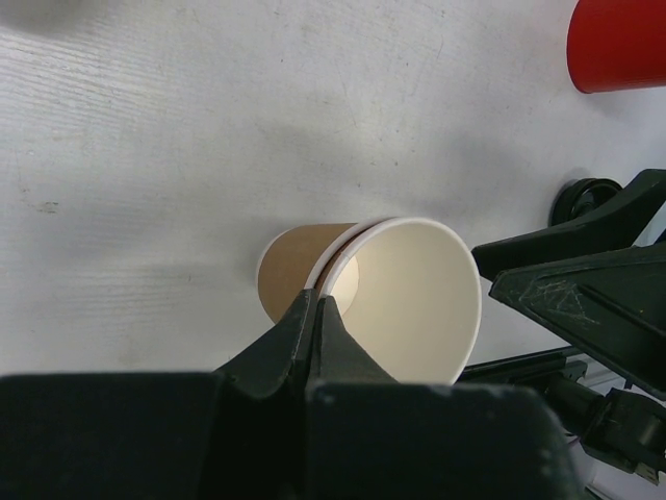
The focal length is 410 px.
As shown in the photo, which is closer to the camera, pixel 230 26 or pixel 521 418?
pixel 521 418

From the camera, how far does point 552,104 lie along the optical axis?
0.423m

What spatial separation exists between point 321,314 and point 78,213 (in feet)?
0.546

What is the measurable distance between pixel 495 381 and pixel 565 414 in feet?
0.376

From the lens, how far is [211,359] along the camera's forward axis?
0.277 metres

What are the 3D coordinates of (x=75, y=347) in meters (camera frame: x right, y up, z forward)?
(-0.144, -0.052, 0.229)

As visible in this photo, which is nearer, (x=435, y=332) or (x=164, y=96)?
(x=435, y=332)

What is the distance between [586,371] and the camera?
61.4cm

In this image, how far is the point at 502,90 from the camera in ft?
1.231

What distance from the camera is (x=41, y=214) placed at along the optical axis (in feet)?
0.676

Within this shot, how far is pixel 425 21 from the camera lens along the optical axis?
310 mm

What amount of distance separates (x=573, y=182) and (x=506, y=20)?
0.218 metres

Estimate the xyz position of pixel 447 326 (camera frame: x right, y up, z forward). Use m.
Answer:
(0.058, -0.035, 0.201)

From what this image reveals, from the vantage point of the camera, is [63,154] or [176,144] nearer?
[63,154]

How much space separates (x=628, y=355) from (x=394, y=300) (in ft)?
0.358

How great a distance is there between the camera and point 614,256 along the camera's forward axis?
17.6 centimetres

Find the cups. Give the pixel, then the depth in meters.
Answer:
[407,297], 0.218 meters

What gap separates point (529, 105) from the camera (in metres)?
0.403
